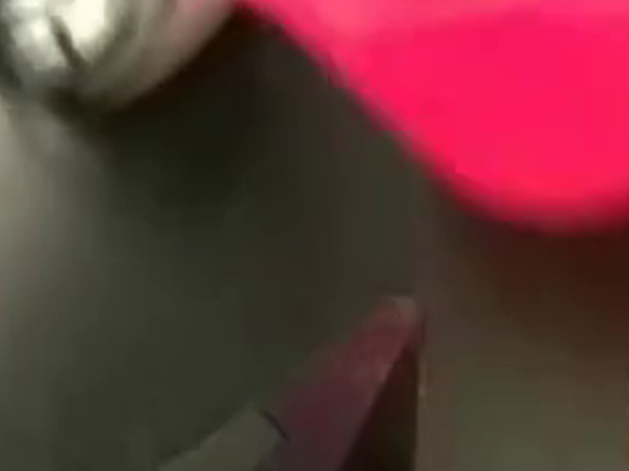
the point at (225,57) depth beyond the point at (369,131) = 5 cm
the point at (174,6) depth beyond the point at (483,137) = 14 cm
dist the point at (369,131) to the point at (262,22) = 8 cm
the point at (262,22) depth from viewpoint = 35 cm
